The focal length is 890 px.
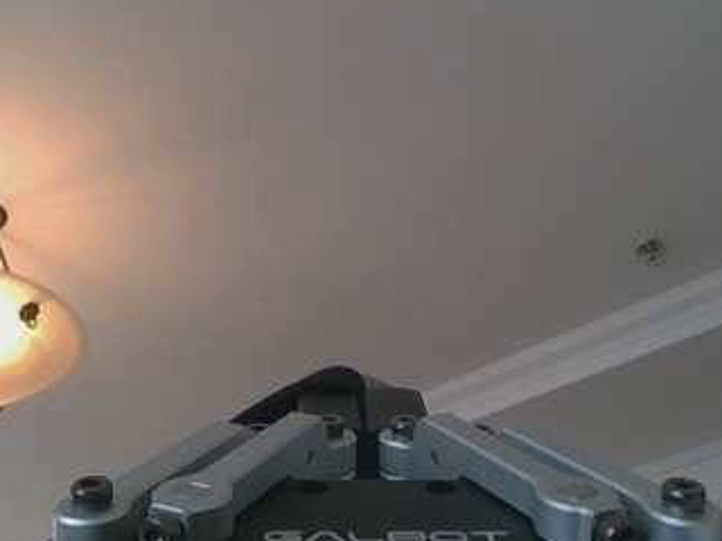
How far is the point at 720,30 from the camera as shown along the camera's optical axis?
1.921m

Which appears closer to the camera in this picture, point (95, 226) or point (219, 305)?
point (95, 226)

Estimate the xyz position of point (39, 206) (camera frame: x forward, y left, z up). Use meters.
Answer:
(2.106, 0.781, 0.157)

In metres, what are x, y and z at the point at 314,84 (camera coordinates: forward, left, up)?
(1.898, 0.100, 0.406)

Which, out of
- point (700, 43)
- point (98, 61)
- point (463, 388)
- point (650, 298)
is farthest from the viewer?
point (463, 388)

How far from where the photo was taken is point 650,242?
8.330 feet

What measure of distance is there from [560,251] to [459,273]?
290 millimetres

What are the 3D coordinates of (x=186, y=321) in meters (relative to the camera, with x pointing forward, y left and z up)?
(2.580, 0.510, -0.146)

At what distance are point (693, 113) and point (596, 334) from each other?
3.085ft

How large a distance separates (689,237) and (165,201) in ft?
4.805

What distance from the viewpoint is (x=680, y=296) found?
2.761 m

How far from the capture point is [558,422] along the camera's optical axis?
10.320 ft

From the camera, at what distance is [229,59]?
5.931 ft

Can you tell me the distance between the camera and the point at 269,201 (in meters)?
2.195

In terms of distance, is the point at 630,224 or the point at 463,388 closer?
the point at 630,224

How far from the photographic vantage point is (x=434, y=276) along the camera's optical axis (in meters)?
2.544

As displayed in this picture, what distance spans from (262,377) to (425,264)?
736 mm

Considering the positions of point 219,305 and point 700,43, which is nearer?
point 700,43

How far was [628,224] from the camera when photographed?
246.1 centimetres

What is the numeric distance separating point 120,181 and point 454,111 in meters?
0.800

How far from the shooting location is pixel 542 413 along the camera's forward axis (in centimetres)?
307.2

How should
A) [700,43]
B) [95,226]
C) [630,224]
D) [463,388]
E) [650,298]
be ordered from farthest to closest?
[463,388]
[650,298]
[630,224]
[95,226]
[700,43]

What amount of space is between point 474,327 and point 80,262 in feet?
3.998
